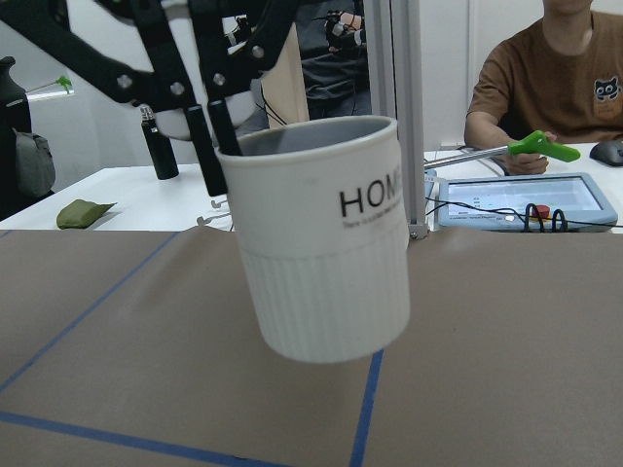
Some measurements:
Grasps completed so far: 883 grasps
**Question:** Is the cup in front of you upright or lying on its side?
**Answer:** Roughly upright

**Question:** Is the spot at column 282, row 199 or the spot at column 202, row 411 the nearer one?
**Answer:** spot at column 282, row 199

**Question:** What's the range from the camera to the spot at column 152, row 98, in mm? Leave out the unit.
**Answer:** 238

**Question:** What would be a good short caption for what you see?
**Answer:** Robot gripper holding a white cup above a table

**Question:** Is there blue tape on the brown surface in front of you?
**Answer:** Yes, there are blue tape lines on the brown surface.

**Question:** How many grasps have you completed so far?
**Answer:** 883 grasps

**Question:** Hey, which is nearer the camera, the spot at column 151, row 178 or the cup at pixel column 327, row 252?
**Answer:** cup at pixel column 327, row 252

